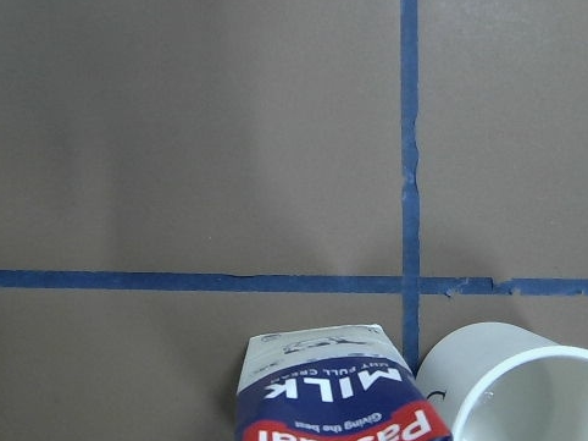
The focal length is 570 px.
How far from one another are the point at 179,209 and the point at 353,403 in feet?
0.525

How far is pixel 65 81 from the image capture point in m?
0.321

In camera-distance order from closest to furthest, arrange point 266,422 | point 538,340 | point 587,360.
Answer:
point 266,422
point 587,360
point 538,340

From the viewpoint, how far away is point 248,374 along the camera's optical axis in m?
0.252

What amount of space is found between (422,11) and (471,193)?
10.9 cm

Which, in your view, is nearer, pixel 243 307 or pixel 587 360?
pixel 587 360

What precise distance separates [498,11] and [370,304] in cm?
18.6

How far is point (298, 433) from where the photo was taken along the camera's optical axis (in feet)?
0.646

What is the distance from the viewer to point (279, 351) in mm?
268

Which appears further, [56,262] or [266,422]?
[56,262]

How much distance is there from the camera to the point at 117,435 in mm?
321

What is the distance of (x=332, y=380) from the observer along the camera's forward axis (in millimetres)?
225

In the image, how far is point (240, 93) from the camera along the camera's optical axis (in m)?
0.323

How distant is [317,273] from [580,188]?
16.0 centimetres

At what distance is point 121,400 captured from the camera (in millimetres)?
321

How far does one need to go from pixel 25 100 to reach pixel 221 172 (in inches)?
4.66

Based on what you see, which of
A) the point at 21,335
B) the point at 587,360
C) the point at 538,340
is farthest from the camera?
the point at 21,335

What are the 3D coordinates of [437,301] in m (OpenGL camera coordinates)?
(0.082, -0.046, -0.325)

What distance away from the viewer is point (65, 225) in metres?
0.321

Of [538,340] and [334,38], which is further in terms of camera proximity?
[334,38]

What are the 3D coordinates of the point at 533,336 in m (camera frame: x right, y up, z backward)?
(0.119, -0.058, -0.283)

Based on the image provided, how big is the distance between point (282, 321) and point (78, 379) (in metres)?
0.118

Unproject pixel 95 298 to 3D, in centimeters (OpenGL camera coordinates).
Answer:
(-11.1, -4.4, -32.1)
